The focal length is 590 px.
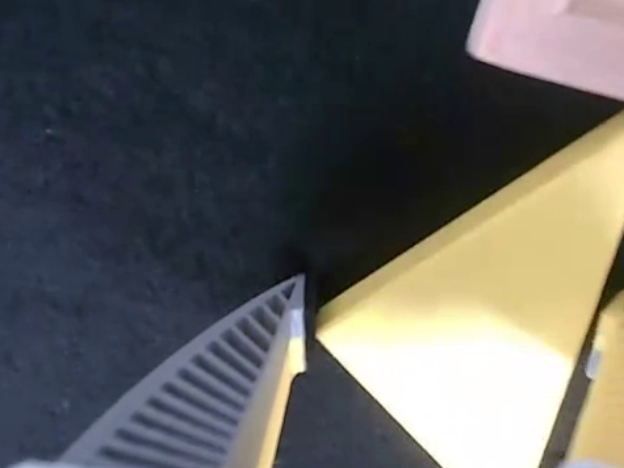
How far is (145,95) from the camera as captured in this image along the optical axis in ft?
0.33

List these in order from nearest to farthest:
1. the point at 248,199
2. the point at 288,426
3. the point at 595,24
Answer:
the point at 595,24
the point at 248,199
the point at 288,426

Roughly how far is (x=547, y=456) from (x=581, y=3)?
0.322ft

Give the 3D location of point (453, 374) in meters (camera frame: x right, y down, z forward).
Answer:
(0.029, 0.028, 0.120)

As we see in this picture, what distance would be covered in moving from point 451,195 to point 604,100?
1.19 inches

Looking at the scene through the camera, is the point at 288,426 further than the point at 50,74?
Yes

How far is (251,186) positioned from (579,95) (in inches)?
2.30

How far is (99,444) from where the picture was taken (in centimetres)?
8.5

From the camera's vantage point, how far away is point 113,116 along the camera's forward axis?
10.2cm

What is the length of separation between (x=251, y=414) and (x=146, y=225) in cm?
4.0

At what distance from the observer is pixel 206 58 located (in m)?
0.10

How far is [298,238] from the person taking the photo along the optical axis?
0.11m

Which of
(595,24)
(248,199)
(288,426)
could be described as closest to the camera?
(595,24)

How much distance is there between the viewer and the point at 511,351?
0.383ft

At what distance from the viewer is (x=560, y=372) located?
0.388 ft

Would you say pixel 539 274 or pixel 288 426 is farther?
pixel 288 426

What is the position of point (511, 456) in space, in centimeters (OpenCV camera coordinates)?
(4.3, 4.8, 12.9)

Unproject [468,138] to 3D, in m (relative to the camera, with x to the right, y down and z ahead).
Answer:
(0.027, -0.016, 0.100)

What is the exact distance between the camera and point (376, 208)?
4.27 inches

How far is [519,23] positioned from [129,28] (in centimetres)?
6.0

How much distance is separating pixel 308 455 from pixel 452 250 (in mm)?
59

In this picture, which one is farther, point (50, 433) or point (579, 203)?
point (50, 433)

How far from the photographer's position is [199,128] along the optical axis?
3.99 inches
